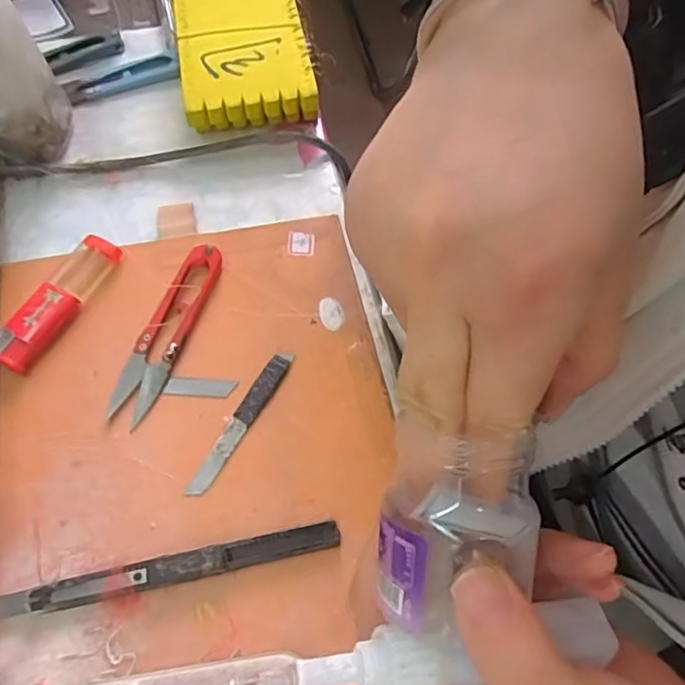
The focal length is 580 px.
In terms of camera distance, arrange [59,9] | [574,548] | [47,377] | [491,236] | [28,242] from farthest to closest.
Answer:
[59,9], [28,242], [47,377], [574,548], [491,236]

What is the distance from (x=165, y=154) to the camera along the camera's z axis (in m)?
0.34

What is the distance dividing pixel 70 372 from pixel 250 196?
5.57 inches

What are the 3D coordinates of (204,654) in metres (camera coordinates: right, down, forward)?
(-0.055, 0.125, 0.229)

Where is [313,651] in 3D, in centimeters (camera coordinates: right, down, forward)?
(-1.1, 12.4, 23.1)

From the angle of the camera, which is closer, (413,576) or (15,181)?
(413,576)

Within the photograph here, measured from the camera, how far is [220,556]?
241mm

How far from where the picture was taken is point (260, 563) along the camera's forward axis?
0.806ft

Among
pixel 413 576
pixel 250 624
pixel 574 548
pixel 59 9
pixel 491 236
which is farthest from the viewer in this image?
pixel 59 9

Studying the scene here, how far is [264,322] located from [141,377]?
67 millimetres

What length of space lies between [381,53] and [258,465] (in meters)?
1.46

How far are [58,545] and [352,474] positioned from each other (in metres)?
0.13

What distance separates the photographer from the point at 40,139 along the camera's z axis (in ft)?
1.08

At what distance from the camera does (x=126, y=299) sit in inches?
11.94

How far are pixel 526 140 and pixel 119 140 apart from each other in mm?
290

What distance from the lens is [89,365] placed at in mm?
283

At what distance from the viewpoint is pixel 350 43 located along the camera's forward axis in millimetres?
1449

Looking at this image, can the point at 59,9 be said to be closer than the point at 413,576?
No

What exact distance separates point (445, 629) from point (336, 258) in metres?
0.21

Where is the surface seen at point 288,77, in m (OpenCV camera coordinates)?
(-0.033, -0.162, 0.353)

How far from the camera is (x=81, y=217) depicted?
1.074ft

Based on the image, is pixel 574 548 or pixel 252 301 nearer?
pixel 574 548

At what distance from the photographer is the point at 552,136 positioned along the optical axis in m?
0.14
